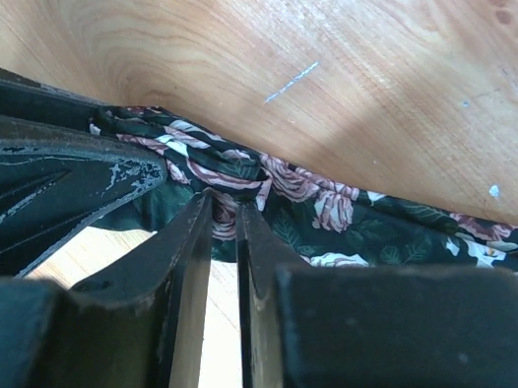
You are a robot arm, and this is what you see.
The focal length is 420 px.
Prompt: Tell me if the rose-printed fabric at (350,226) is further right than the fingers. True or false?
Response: True

